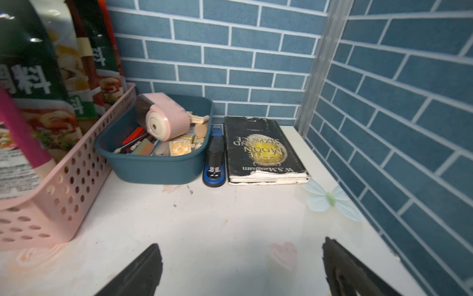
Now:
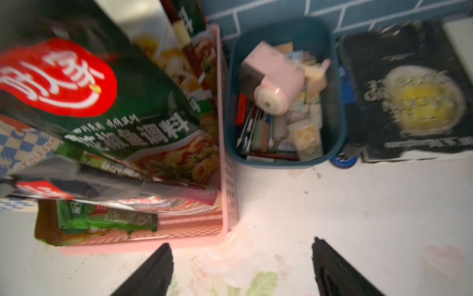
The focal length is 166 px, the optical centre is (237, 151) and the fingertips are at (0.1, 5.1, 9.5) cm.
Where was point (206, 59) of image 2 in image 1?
[113, 93]
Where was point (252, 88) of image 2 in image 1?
[146, 117]
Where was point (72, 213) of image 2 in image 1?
out of view
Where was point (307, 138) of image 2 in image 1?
[180, 151]
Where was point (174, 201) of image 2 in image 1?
out of view
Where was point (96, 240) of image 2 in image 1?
out of view
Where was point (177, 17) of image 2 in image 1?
[84, 36]
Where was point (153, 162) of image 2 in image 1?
out of view
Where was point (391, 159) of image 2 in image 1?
[245, 176]
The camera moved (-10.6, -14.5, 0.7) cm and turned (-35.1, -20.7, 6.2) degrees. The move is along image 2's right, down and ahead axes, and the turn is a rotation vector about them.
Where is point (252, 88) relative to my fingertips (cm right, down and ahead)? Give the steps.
In image 1: (146, 117)
Lens distortion: small
With the camera's turn undone = (146, 117) rotated by (35.1, 20.7, -6.2) degrees = (187, 4)
Disparity in y = 4 − 88 = -84 px
Pixels from centre = 4 − 151 = -147 px
Depth = (focal length × move down − pixels from centre × move ahead) / disparity = (166 × (-14.5) − (-147) × 0.7) / (-84) = (-2407 − (-102.9)) / (-84) = -2304.1 / (-84) = 27.4 cm
Right of the camera ≈ 2.5 cm
Down from the camera ≈ -9.8 cm
Offset = (right, down, depth) − fingertips = (2.5, -9.8, 27.4) − (0.1, 5.1, 9.5) = (2.4, -14.9, 17.9) cm
Would closing now pinch that exact spot? no
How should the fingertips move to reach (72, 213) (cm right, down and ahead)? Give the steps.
In image 1: out of view, so can't triangulate
Depth by eye ≈ 20.1 cm
Right of the camera ≈ -20.1 cm
Down from the camera ≈ 7.0 cm
Offset = (right, down, depth) − fingertips = (-20.1, 7.0, 20.1) − (0.1, 5.1, 9.5) = (-20.2, 1.9, 10.6) cm
Would closing now pinch that exact spot? no
